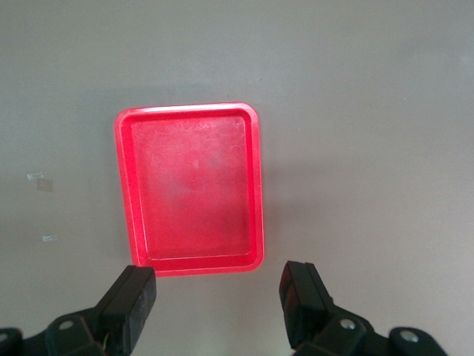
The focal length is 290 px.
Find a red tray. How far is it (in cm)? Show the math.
Position in the image: (189, 157)
Edge pixels: (185, 106), (195, 274)
Span in the image = √((195 − 185)² + (274 − 106)²) = 168 px
Real span ≈ 33.1 cm
Depth = focal length × real span / span in the image = 290 × 33.1 / 168 = 57.1 cm
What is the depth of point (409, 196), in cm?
58.7
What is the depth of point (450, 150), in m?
0.570
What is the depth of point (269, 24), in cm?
51.9
